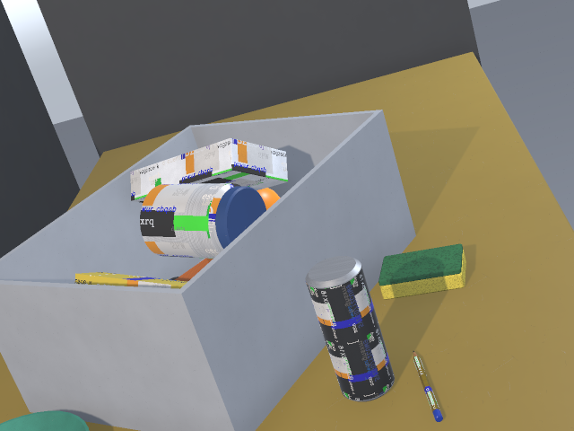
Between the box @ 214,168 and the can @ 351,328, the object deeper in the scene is the box.
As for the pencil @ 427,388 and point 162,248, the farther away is point 162,248.
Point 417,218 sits 47.6 inches from the camera.
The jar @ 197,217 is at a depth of 38.2 inches.
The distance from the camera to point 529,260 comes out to 40.6 inches.
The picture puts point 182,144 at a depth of 49.3 inches.
